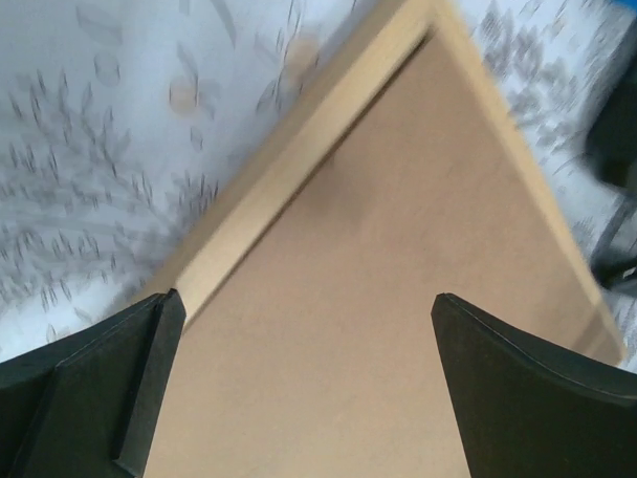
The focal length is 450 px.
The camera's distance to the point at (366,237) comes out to 18 cm.
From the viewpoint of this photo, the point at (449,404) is 29 cm away.
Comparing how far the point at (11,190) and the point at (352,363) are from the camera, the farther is the point at (352,363).
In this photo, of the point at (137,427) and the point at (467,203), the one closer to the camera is the point at (137,427).
